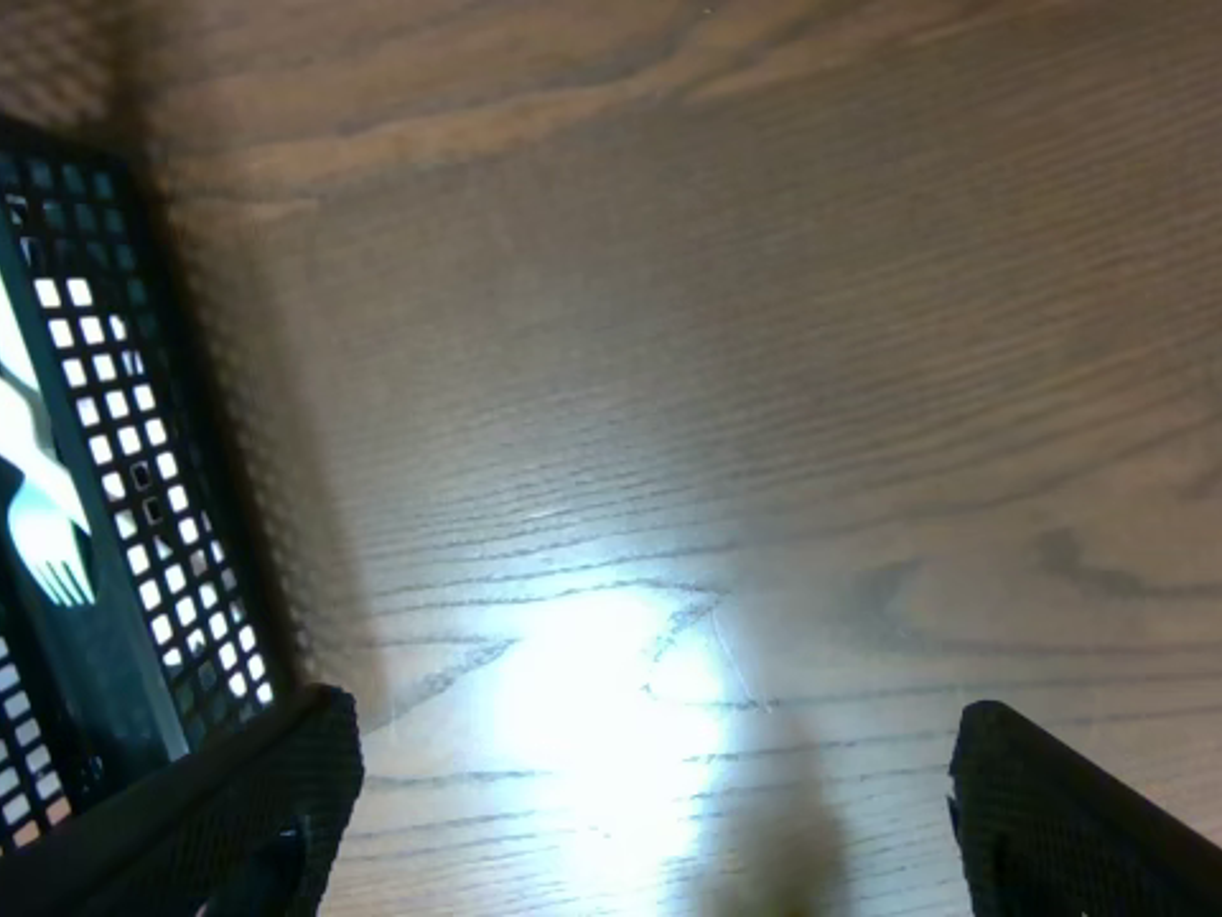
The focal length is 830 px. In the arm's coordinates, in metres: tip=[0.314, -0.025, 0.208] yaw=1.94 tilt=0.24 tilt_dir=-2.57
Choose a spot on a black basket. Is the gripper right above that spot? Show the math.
Black basket: pixel (26, 701)
Where the gripper would land: (680, 435)
Gap right in the image ≈ -0.264 m
Gap up in the image ≈ -0.112 m
Image right, in the arm's axes = (cos(yaw), sin(yaw)) = (cos(1.94), sin(1.94)) = (-0.361, 0.933)
Image up, in the arm's axes = (-sin(yaw), cos(yaw)) = (-0.933, -0.361)
Move = gap right × image right + gap up × image up = -0.264 × (-0.361, 0.933) + (-0.112) × (-0.933, -0.361) = (0.200, -0.206) m
New position = tip + move = (0.314, -0.025) + (0.200, -0.206) = (0.514, -0.231) m
Length of the move = √(0.200² + (-0.206)²) = 0.287 m
Lined up (within 0.02 m)? 0.287 ≥ 0.02, so no
